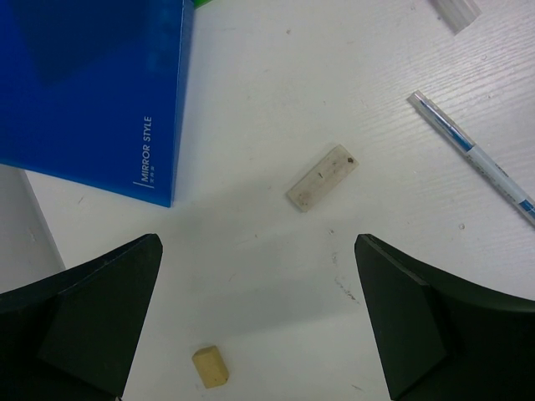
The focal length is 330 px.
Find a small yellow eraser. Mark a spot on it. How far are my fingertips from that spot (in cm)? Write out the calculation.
Where the fingertips would meet: pixel (256, 240), depth ≈ 14.9 cm
Small yellow eraser: pixel (211, 367), depth ≈ 28.8 cm
Ahead = object depth − fingertip depth = 28.8 − 14.9 = 13.9 cm
Right of the fingertips ≈ -4.6 cm
Down from the fingertips ≈ 12.8 cm
Straight-line distance = √(ahead² + right² + down²) = √(13.9² + (-4.6)² + 12.8²) = 19.4 cm
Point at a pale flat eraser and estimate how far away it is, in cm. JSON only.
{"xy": [322, 177], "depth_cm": 23.9}
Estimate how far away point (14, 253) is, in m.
0.38
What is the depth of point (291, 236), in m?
0.26
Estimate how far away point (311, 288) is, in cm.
26.5
